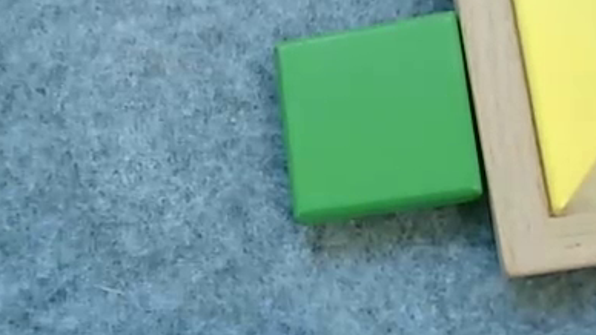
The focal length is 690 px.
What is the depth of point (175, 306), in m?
0.14
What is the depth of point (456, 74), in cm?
12.3
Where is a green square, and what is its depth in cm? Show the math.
Location: (378, 116)
Edge pixels: (284, 133), (469, 104)
Size in pixels = sqrt((469 - 284)^2 + (133 - 104)^2) = 187 px
Physical size ≈ 3.3 cm
Depth = focal length * physical size / size in pixels = 690 * 3.3 / 187 = 12.2 cm
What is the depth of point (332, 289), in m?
0.13
